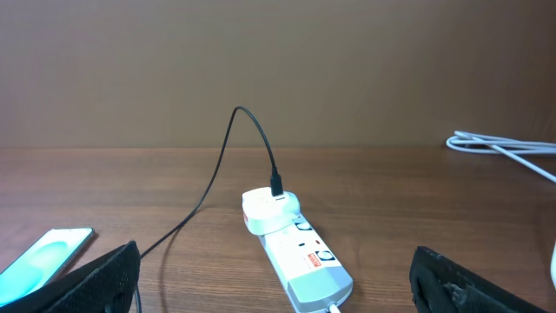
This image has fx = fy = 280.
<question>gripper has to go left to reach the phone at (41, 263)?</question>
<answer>Yes.</answer>
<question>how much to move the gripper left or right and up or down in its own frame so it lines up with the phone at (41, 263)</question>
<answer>The gripper should go 283 millimeters to the left and 187 millimeters down.</answer>
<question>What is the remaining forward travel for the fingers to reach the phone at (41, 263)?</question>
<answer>Estimated 178 millimeters.</answer>
